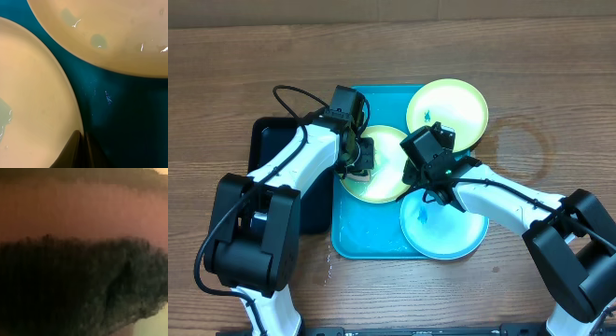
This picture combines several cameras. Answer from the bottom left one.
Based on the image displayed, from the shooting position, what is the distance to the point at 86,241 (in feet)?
0.24

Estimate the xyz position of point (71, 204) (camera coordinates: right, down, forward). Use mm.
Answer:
(-3, -10, 75)

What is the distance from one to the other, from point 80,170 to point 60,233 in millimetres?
16

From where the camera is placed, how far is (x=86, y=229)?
74 millimetres

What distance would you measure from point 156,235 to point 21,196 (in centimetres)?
3.1

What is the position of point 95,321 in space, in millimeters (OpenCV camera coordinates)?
(3, 15, 79)

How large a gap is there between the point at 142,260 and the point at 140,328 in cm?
3.0

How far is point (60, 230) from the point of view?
73 millimetres

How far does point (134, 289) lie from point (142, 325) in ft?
0.08

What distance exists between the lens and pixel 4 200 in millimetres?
73

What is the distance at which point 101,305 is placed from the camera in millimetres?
78

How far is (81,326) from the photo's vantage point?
7.8cm

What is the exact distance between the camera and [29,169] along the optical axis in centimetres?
7.7

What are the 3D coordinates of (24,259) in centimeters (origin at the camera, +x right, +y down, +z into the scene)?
(-1.3, 0.2, 7.3)

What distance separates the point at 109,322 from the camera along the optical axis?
82mm

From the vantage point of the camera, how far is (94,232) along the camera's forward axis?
75 millimetres

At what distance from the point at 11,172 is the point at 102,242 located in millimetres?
25
